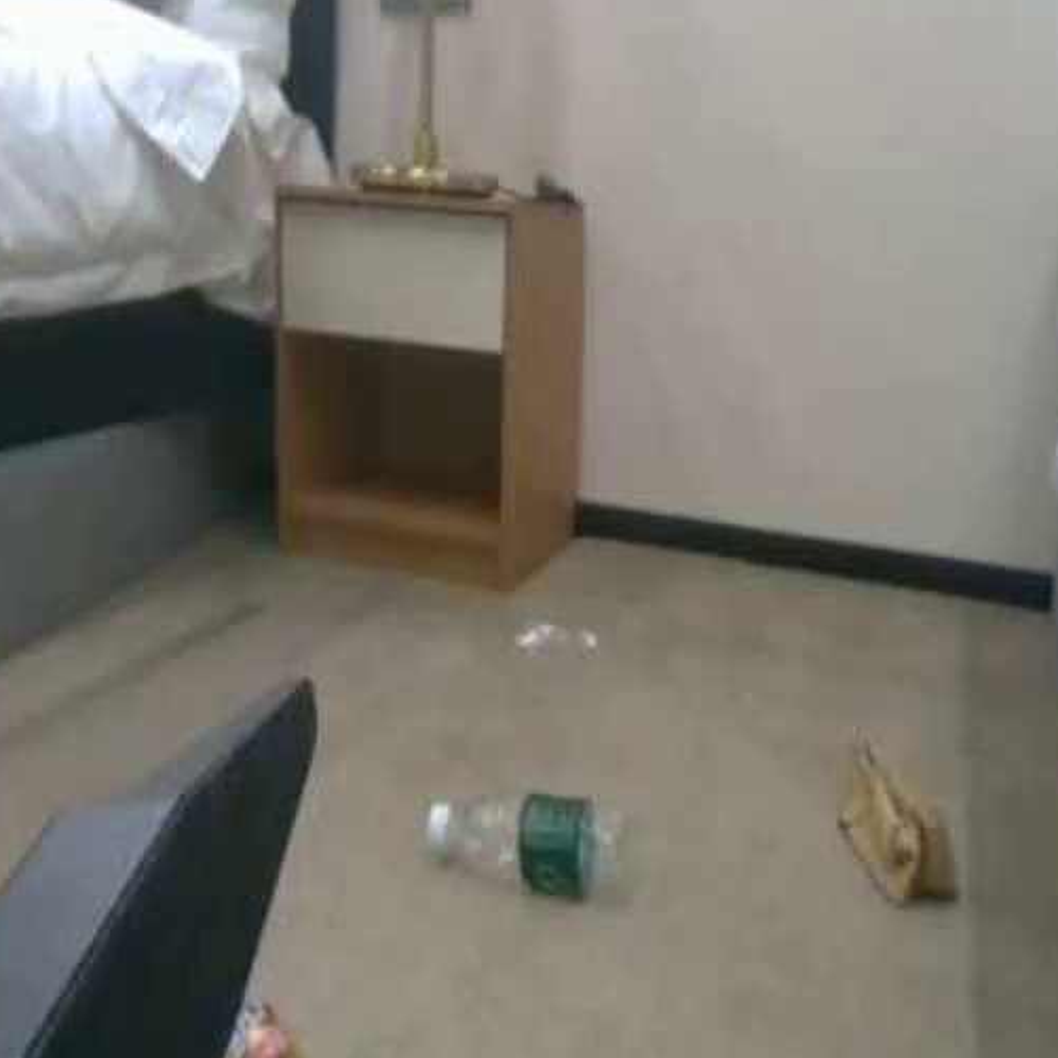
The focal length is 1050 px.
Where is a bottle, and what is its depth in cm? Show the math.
Pixel: (556, 845)
Opposite edges: (427, 846), (619, 846)
Apparent span = 619 - 427 = 192 px
Actual span: about 17.1 cm
Depth = focal length * actual span / apparent span = 1050 * 17.1 / 192 = 93.5 cm
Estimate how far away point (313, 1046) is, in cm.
73.1
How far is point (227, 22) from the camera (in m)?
1.665
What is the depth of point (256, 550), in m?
1.660
